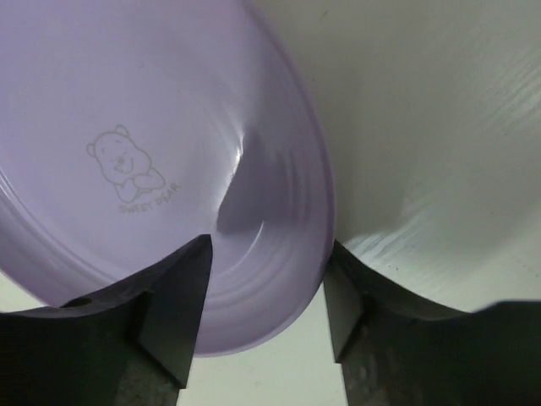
does the camera sit more than 20 cm from the purple plate seen at [152, 144]
Answer:
no
Tell me if point [96, 377] is nearer to the camera than 2.7 cm.
Answer:
no
For this image, determine the depth of point [507, 191]. I need it in centimeters. Roughly is fine. Use a full sentence.
Answer:
Point [507, 191] lies at roughly 12 cm from the camera.
Next: point [59, 239] or point [401, 313], which is closer to the camera? Use a full sentence.
Answer:
In the depth comparison of point [59, 239] and point [401, 313], the closer one is point [401, 313].
In this image, which is closer: point [169, 291] or point [167, 60]? Use a full sentence.
Answer:
Comparing point [169, 291] and point [167, 60], the smaller distance from the camera belongs to point [169, 291].
How far back from the lens is point [470, 140]? I need it in centimeters. Roughly is fine. Use a full sentence.
Answer:
From the lens, point [470, 140] is about 11 cm away.
What's the distance between point [96, 377] and the purple plate seen at [152, 144]? I need it in centimeters. Roughly is fine. Use a full sentence.
Answer:
The straight-line distance between point [96, 377] and the purple plate seen at [152, 144] is 10 cm.
